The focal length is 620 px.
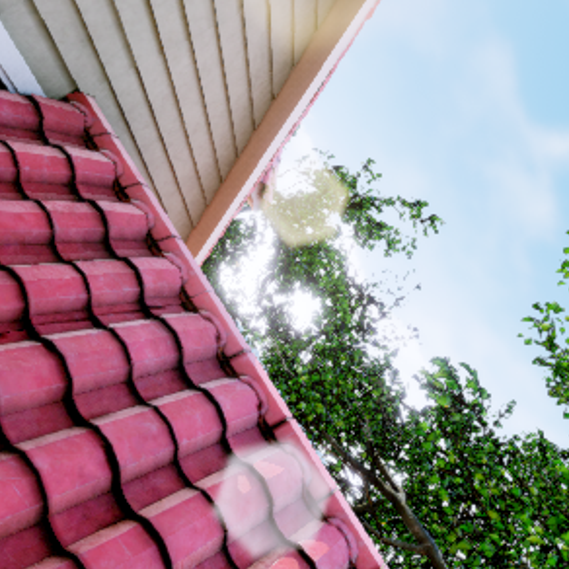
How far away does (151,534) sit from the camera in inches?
120

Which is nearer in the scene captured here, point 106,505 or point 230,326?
point 106,505

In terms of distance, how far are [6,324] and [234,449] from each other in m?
1.52

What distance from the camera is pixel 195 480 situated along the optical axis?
350cm

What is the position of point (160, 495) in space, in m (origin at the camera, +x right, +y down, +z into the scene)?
(-0.67, 1.15, 3.30)

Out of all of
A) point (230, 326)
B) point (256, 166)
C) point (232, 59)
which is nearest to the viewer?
point (230, 326)

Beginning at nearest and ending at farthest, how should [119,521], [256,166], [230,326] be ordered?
[119,521] < [230,326] < [256,166]

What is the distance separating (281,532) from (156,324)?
59.9 inches

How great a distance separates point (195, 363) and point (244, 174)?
3.61 m

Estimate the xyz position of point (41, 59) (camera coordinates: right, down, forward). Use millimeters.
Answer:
(-1739, -1588, 4609)

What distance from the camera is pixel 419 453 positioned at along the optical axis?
16.0 meters

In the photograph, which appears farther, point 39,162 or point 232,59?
point 232,59

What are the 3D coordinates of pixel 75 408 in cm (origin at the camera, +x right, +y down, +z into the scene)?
(-113, 68, 332)

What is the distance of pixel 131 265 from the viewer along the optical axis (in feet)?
13.8

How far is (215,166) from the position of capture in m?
7.16

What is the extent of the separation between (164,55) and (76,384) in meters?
3.09

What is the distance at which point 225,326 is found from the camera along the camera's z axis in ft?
14.5

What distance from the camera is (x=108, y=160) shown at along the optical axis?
4.79m

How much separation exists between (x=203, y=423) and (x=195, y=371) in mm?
447

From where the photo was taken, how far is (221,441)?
3840 millimetres

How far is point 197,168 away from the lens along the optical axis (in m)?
6.96

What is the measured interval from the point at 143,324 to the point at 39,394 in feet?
2.94

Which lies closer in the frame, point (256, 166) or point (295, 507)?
point (295, 507)
